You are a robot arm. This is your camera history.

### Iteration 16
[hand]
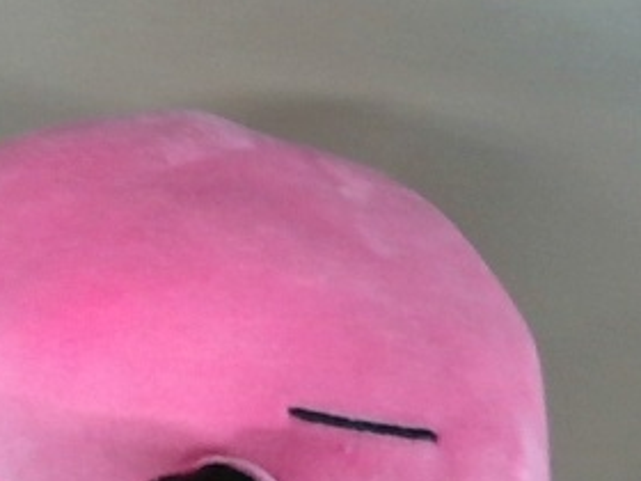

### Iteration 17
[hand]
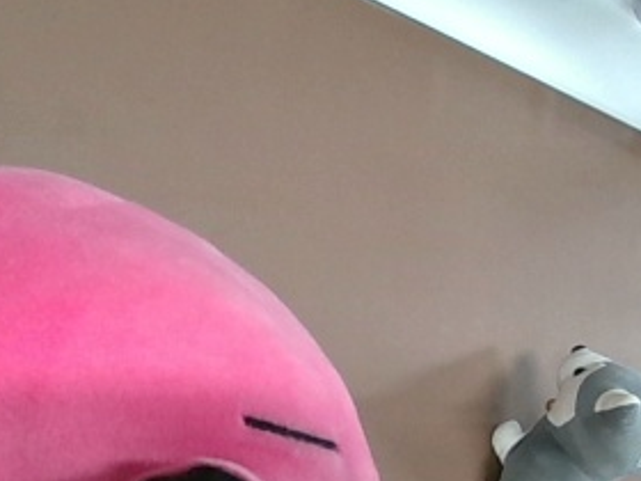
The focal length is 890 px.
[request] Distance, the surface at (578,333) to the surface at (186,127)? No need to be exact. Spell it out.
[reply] fifty-eight centimetres
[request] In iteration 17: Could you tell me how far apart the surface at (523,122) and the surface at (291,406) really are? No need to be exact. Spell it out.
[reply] eighty-six centimetres
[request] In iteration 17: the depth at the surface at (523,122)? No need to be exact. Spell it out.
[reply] one hundred centimetres
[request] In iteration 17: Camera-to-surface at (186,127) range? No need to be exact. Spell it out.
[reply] sixty-eight centimetres
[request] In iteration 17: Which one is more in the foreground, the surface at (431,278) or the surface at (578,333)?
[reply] the surface at (431,278)
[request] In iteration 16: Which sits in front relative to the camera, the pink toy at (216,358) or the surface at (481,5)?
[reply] the pink toy at (216,358)
